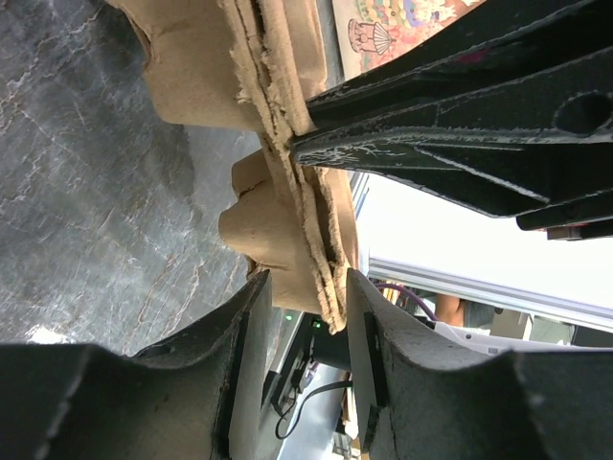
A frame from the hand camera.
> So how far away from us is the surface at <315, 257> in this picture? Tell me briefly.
Estimated at 14.8 centimeters.
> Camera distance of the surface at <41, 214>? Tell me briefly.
Roughly 12.9 centimeters from the viewpoint.
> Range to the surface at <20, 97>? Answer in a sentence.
It's about 11.6 centimeters away.
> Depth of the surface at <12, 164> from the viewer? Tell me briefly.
11.8 centimeters or so.
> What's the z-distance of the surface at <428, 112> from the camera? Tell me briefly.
Roughly 9.4 centimeters from the viewpoint.
